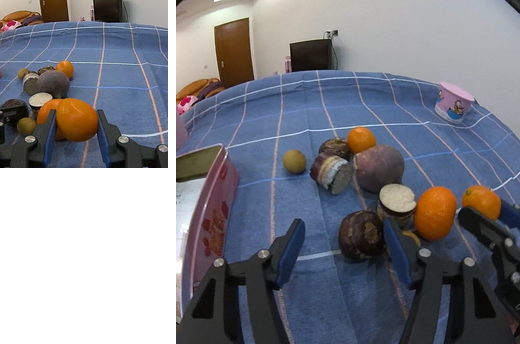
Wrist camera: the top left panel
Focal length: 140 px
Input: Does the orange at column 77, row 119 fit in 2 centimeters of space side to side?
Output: no
